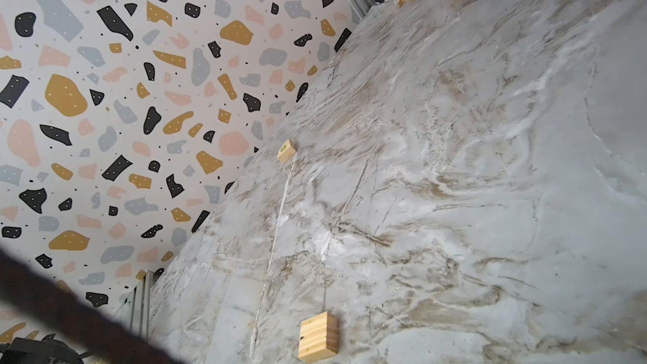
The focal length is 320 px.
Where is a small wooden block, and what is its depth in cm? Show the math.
Position in the image: (320, 327)
Opposite edges: (299, 337), (338, 337)
Apparent size = 338 - 299 = 39 px
Actual size ≈ 3.3 cm
Distance = focal length * actual size / apparent size = 320 * 3.3 / 39 = 27.1 cm
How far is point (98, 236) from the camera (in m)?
0.643
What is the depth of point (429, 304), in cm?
22.9
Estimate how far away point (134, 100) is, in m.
0.611
